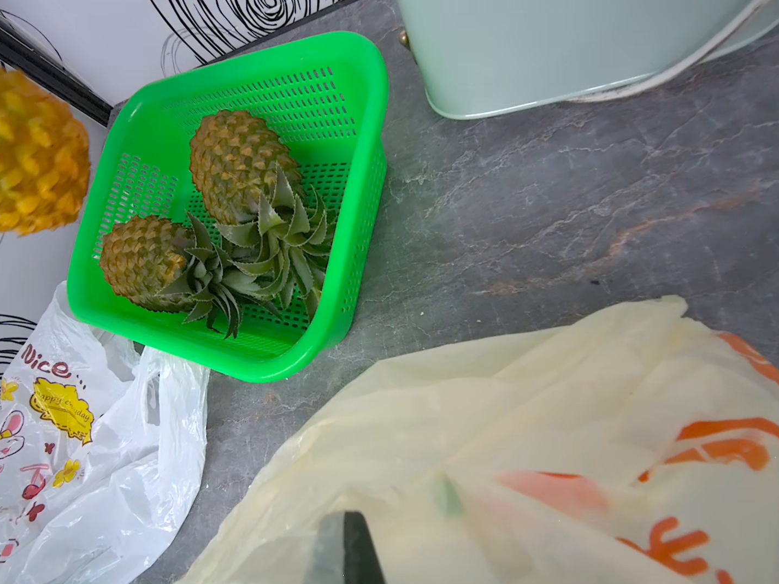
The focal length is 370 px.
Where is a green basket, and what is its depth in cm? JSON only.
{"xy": [314, 85], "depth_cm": 33.0}
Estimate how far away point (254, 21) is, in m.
0.515
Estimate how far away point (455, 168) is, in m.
0.325
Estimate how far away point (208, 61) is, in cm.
58.4
